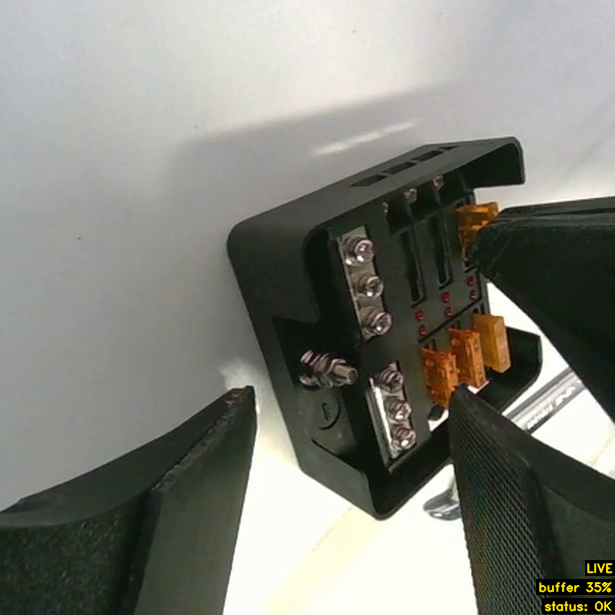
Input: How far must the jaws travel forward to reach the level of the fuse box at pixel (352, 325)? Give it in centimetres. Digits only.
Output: 0.8
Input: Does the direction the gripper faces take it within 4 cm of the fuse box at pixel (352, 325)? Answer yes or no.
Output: Yes.
